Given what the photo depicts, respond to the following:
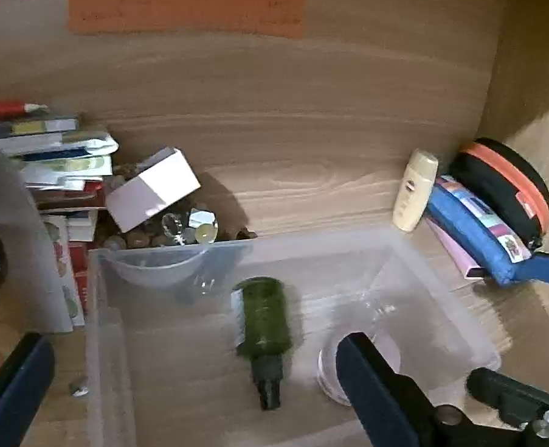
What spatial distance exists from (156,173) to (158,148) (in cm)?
7.0

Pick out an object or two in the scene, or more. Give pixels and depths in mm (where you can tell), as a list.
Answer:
- white box (152,187): 269 mm
- clear plastic bin (445,303)
- dark green spray bottle (262,327): 252 mm

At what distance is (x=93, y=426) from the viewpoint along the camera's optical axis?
13.5 centimetres

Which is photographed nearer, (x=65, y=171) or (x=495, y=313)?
(x=65, y=171)

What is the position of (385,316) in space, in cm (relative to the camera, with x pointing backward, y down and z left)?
(-33.3, 8.5, -10.6)

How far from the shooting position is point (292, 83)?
34.7 centimetres

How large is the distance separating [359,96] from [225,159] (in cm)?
16.2

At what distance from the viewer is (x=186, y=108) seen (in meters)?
0.32

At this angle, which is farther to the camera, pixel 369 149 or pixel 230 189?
pixel 369 149

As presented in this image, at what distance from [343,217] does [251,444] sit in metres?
0.31

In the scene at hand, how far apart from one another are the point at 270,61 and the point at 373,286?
0.763 feet

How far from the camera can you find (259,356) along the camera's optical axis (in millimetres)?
248

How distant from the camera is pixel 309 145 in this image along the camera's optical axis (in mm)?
394

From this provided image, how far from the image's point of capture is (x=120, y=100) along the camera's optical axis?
287 mm

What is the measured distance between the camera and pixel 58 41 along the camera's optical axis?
0.24 m

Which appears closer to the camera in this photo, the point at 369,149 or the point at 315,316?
the point at 315,316

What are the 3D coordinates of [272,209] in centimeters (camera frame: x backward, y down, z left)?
(-41.9, -1.6, 0.2)

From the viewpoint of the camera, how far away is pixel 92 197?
0.22 m
